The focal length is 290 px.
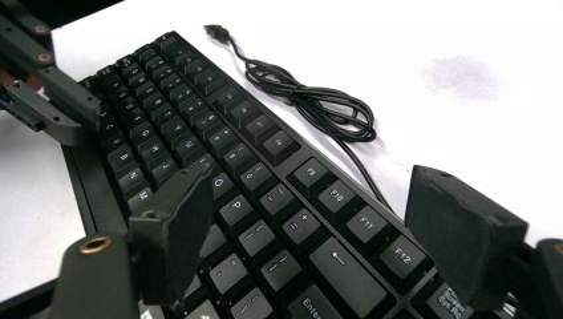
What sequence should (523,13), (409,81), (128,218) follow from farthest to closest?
1. (523,13)
2. (409,81)
3. (128,218)

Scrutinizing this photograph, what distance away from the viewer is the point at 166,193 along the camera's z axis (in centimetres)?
7.5

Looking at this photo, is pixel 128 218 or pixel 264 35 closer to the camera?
pixel 128 218

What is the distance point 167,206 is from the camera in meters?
0.068

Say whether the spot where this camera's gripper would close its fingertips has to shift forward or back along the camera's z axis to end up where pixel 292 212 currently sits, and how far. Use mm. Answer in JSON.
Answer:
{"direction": "forward", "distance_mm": 29}

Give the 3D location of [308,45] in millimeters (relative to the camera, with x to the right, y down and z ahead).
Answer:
(24, -101, 256)

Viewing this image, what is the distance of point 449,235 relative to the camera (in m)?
0.074

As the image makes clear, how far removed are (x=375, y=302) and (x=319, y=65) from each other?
183 millimetres

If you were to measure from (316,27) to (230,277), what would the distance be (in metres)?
0.236

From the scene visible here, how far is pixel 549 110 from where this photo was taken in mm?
173

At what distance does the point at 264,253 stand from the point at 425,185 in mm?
77

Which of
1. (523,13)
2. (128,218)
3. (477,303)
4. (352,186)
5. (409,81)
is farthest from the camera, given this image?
(523,13)

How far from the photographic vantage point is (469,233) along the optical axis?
0.068 meters

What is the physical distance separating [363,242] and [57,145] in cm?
24.8

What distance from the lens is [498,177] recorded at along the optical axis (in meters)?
0.152

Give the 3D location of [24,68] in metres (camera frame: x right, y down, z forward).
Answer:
(-0.161, -0.057, 0.180)

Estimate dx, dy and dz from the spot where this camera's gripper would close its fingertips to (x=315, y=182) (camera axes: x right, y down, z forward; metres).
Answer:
(0.008, 0.005, 0.032)

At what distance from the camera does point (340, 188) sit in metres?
0.140

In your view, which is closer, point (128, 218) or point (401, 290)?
point (401, 290)

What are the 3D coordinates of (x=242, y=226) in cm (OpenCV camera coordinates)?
(-1.9, 3.3, 14.2)

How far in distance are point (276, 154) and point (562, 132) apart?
162mm

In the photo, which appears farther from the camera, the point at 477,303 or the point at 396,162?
the point at 396,162

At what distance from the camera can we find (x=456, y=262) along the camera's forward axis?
2.84 inches

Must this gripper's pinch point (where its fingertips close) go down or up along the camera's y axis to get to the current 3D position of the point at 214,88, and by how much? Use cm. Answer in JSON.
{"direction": "up", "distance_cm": 5.8}

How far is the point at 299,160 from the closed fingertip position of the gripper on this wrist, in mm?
47

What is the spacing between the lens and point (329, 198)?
0.138 meters

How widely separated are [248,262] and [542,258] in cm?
10.3
